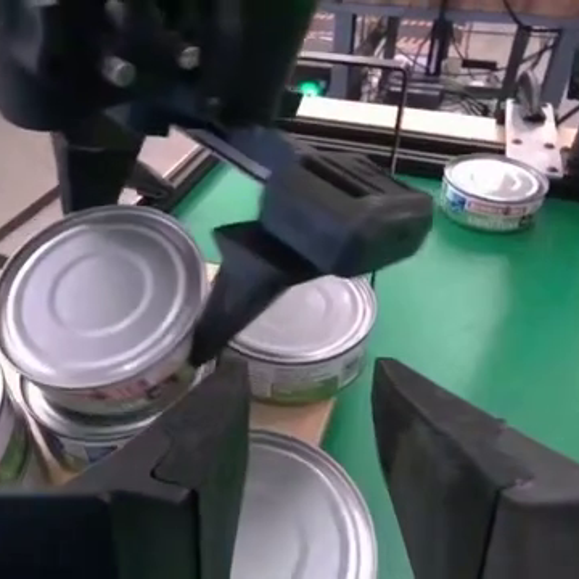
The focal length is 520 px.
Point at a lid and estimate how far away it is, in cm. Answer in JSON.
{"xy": [102, 287], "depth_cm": 20.7}
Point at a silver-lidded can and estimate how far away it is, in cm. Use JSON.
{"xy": [299, 346], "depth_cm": 24.1}
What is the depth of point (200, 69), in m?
0.155
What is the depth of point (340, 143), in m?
0.559
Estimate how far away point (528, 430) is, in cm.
29.0
